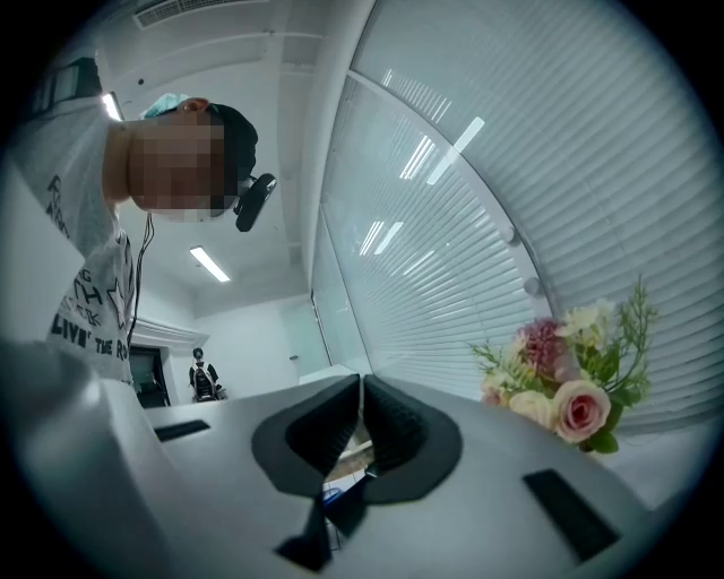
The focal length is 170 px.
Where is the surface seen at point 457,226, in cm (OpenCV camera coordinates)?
(24.0, -15.6, 38.8)

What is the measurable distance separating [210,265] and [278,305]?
6.434ft

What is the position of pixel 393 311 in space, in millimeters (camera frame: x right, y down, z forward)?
(139, 109, 777)

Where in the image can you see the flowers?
[566,385]

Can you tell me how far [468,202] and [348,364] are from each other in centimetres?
198.0

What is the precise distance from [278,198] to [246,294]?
8.953 feet

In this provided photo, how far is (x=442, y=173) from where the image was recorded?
376 mm

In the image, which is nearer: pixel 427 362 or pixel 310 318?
pixel 427 362

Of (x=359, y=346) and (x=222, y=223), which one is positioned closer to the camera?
(x=359, y=346)

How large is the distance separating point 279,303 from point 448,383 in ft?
14.223

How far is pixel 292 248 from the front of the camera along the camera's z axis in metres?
3.878

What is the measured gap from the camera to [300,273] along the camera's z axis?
4518 mm

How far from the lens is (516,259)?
26.7cm

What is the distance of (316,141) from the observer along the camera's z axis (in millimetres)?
1275

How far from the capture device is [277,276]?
431.0cm

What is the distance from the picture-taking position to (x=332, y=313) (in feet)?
7.017

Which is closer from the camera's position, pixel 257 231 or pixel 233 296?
pixel 257 231

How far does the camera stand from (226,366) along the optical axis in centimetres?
323.0
